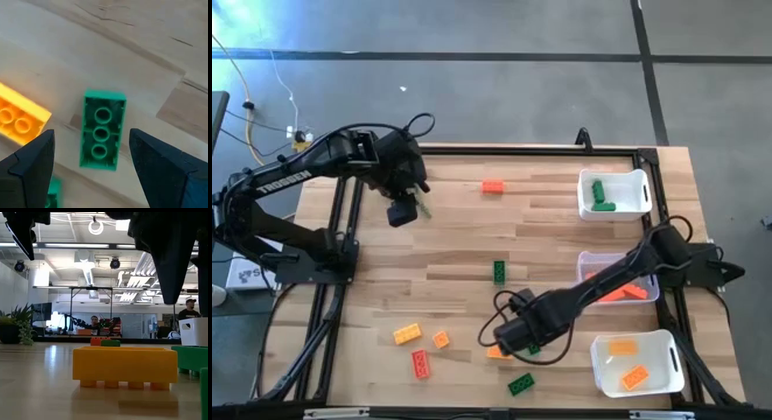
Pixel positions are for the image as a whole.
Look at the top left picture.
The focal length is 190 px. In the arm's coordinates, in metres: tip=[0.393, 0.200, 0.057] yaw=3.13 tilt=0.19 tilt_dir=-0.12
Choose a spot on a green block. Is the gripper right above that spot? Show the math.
Green block: at (101, 137)
Spot straight below the gripper: (99, 112)
Error right in the image ≈ 0.003 m
Error up in the image ≈ -0.022 m
Image right, in the arm's axes = (cos(yaw), sin(yaw)) = (cos(3.13), sin(3.13)) = (-1.000, 0.012)
Image up, in the arm's axes = (-sin(yaw), cos(yaw)) = (-0.012, -1.000)
Move = error right · image right + error up · image up = 0.003 · (-1.000, 0.012) + (-0.022) · (-0.012, -1.000) = (-0.003, 0.022) m
Goal = tip + move = (0.393, 0.200) + (-0.003, 0.022) = (0.390, 0.222) m
Distance to move = √((-0.003)² + 0.022²) = 0.022 m
Lined up (within 0.02 m)? 0.022 ≥ 0.02, so no
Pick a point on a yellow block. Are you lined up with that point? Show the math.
Yellow block: at (6, 111)
Spot straight below the gripper: (99, 112)
Error right in the image ≈ -0.077 m
Error up in the image ≈ -0.005 m
Image right, in the arm's axes = (cos(yaw), sin(yaw)) = (cos(3.13), sin(3.13)) = (-1.000, 0.012)
Image up, in the arm's axes = (-sin(yaw), cos(yaw)) = (-0.012, -1.000)
Move = error right · image right + error up · image up = -0.077 · (-1.000, 0.012) + (-0.005) · (-0.012, -1.000) = (0.077, 0.004) m
Goal = tip + move = (0.393, 0.200) + (0.077, 0.004) = (0.470, 0.204) m
Distance to move = √(0.077² + 0.004²) = 0.077 m
Lined up (within 0.02 m)? 0.077 ≥ 0.02, so no
